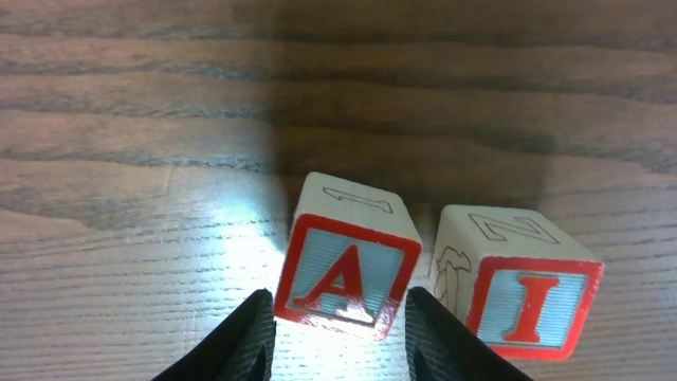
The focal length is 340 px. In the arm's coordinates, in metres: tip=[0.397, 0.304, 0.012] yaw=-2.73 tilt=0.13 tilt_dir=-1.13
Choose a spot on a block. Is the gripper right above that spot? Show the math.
Block: pixel (353, 250)
Where the gripper would land: (334, 314)
Error right in the image ≈ 0.005 m
Error up in the image ≈ 0.025 m
Image right, in the arm's axes = (cos(yaw), sin(yaw)) = (cos(-2.73), sin(-2.73)) = (-0.916, -0.400)
Image up, in the arm's axes = (-sin(yaw), cos(yaw)) = (0.400, -0.916)
Move = error right * image right + error up * image up = 0.005 * (-0.916, -0.400) + 0.025 * (0.400, -0.916) = (0.005, -0.025) m
Goal = tip + move = (0.397, 0.304) + (0.005, -0.025) = (0.402, 0.279) m
Distance to move = sqrt(0.005^2 + (-0.025)^2) = 0.025 m
Lined up (within 0.02 m)? 0.025 >= 0.02, so no
